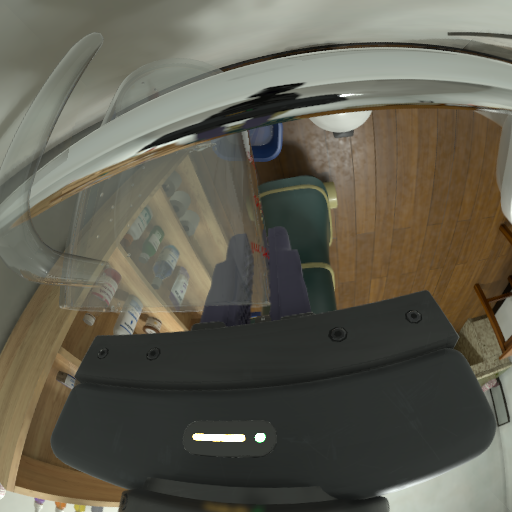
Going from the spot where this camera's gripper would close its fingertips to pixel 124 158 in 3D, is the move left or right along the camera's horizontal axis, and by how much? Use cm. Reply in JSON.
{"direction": "left", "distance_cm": 4.2}

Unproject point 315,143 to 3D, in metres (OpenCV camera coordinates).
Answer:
(0.291, -0.550, 1.123)

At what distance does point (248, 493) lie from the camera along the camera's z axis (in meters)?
0.027

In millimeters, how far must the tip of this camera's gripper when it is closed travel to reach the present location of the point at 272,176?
1196

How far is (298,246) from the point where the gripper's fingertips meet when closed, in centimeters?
85.1

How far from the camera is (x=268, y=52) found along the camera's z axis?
66.7cm

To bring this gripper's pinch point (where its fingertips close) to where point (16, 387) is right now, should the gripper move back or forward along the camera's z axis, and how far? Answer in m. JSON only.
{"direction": "forward", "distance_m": 0.159}

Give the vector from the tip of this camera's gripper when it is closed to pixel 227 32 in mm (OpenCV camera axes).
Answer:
(-36, -253, 57)

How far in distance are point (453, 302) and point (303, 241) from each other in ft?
6.542

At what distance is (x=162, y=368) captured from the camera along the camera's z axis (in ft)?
0.193

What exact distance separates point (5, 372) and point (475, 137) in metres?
2.145

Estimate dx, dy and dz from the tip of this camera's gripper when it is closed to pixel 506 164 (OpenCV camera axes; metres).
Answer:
(0.554, -0.197, 0.179)

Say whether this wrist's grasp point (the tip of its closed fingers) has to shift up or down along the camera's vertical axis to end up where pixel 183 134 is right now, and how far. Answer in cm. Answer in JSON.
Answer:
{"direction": "up", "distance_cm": 2.5}

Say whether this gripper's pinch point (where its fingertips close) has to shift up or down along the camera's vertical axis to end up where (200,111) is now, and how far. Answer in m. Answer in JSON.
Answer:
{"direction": "up", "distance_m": 0.028}

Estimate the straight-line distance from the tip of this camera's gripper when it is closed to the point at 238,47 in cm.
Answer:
45.2

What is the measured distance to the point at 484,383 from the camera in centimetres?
173.2

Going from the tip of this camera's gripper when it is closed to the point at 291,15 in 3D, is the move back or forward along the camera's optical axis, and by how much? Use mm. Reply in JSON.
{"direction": "forward", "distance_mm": 29}

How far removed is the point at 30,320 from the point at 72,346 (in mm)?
236

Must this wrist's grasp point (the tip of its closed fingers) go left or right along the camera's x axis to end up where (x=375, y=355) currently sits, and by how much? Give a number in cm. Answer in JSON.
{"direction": "right", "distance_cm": 2.4}

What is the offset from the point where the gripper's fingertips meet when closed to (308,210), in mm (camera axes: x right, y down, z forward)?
(217, -184, 874)
